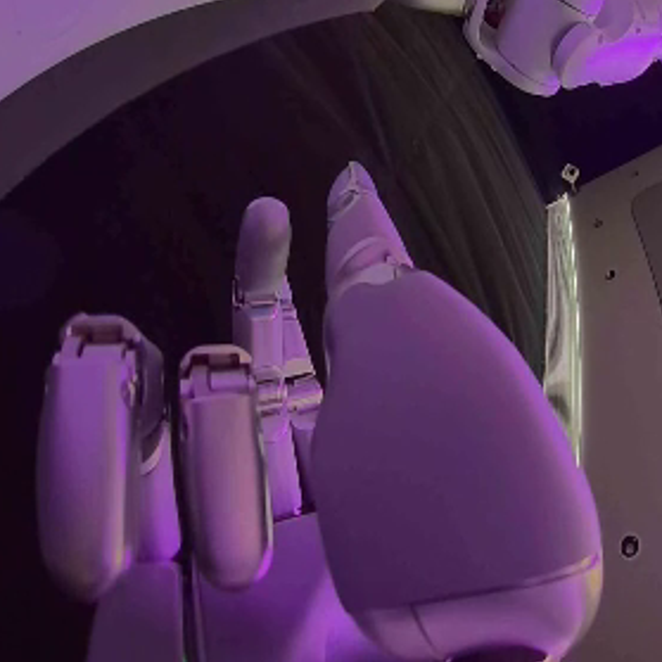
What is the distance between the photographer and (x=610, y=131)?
1.935 m

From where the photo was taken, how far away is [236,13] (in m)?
0.305

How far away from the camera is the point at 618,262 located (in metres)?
1.629

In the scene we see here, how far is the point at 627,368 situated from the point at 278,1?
196.5 cm

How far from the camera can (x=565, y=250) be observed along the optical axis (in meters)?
2.121

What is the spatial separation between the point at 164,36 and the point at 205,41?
0.241 ft

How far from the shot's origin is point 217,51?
338 mm

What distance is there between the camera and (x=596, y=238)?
190.9 centimetres

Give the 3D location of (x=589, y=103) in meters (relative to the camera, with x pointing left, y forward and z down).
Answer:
(-2.226, 1.925, -1.598)

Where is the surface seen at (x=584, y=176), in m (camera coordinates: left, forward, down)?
(-2.414, 2.311, -1.187)

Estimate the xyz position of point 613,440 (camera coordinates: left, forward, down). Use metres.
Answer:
(-1.369, 1.146, 0.441)

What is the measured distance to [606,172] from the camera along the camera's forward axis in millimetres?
2156

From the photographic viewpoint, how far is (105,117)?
25.7 cm

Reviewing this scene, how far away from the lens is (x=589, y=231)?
201.5 centimetres
